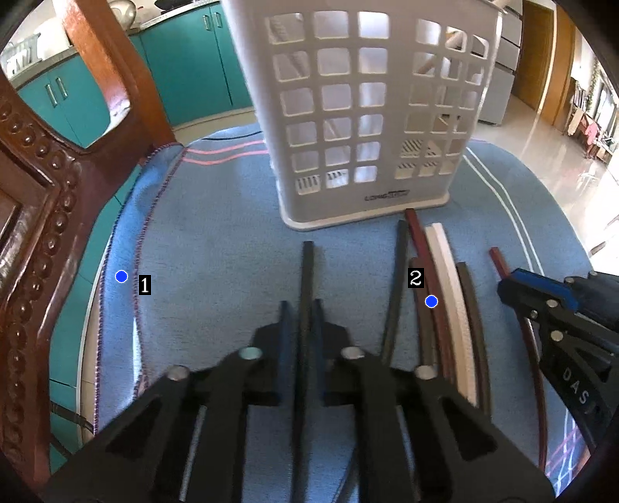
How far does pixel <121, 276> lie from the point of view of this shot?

5.1 inches

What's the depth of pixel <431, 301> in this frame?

4.7 inches

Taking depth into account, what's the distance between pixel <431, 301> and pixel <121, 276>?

7.9 inches

